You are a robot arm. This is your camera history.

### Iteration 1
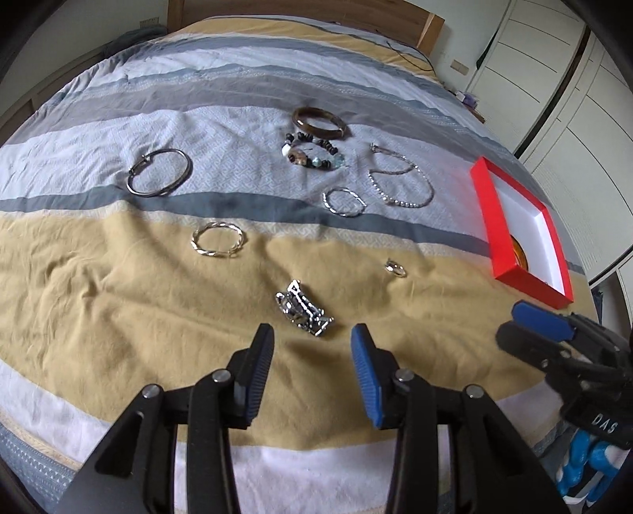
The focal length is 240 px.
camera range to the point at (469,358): 16cm
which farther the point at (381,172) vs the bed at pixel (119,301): the point at (381,172)
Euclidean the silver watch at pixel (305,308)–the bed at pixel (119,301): 13cm

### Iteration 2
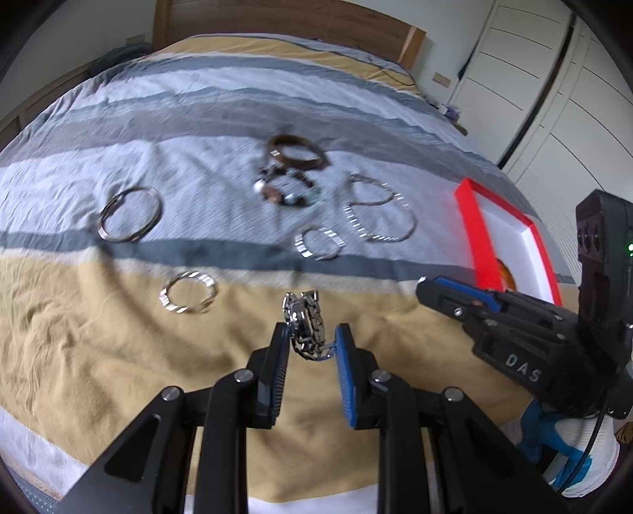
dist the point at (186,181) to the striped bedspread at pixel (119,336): 16cm
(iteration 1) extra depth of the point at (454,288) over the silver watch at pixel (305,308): 4cm
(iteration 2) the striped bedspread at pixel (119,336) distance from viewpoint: 12cm
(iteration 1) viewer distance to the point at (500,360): 17cm
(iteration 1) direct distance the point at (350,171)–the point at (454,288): 16cm
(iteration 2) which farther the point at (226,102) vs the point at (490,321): the point at (226,102)
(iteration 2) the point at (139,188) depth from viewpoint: 20cm
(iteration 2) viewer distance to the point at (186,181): 21cm
